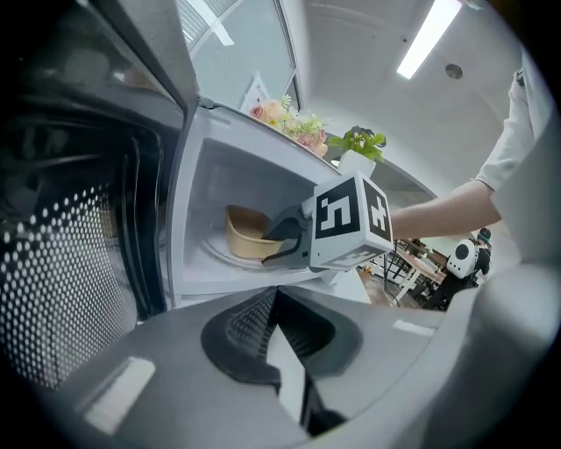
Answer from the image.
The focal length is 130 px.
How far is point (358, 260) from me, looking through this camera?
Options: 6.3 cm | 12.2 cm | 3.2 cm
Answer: 12.2 cm
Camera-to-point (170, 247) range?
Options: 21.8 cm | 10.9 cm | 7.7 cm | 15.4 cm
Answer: 10.9 cm
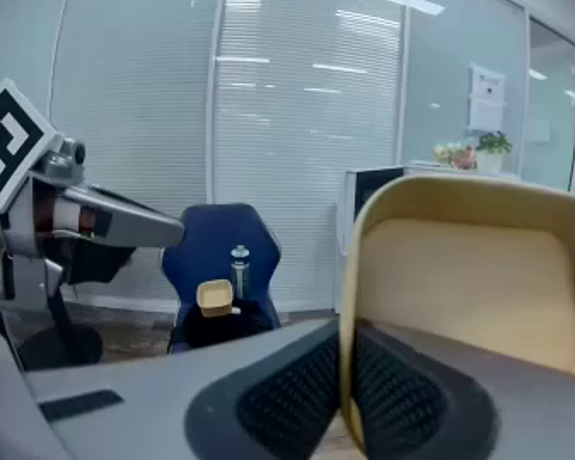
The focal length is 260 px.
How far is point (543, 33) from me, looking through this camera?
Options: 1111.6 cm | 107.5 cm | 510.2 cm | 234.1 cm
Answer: 107.5 cm
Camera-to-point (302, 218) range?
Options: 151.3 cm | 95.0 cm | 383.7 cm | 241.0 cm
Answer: 151.3 cm
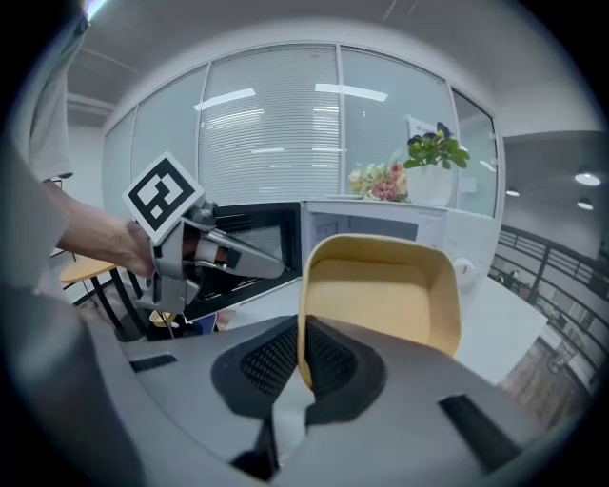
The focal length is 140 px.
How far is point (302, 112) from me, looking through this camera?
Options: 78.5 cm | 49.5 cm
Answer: 78.5 cm
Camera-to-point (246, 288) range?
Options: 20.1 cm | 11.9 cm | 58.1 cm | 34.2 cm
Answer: 34.2 cm
